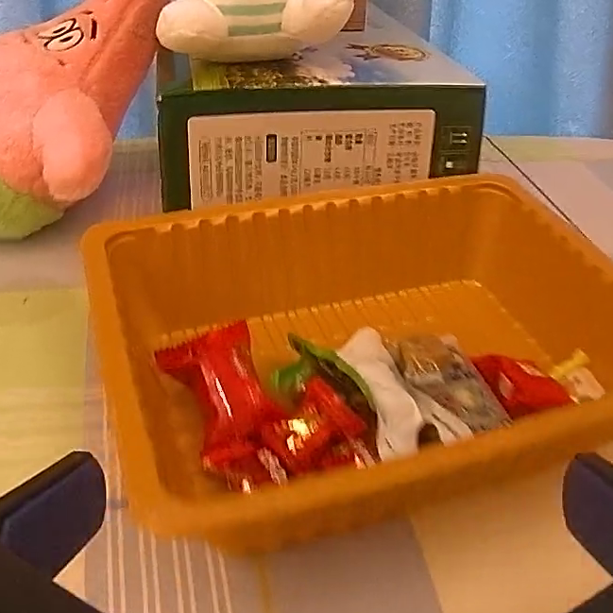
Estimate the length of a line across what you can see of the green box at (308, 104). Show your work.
Real span: about 20.3 cm
Edge pixels: (157, 123), (482, 83)
Span in the image = sqrt((482 - 157)^2 + (123 - 83)^2) = 327 px
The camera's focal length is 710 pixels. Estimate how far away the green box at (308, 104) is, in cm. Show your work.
Depth = focal length * real span / span in the image = 710 * 20.3 / 327 = 44.1 cm
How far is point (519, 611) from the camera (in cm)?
27.4
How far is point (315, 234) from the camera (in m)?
0.418
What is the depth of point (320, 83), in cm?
40.9
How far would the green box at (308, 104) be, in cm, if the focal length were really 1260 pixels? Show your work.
Depth = focal length * real span / span in the image = 1260 * 20.3 / 327 = 78.2 cm
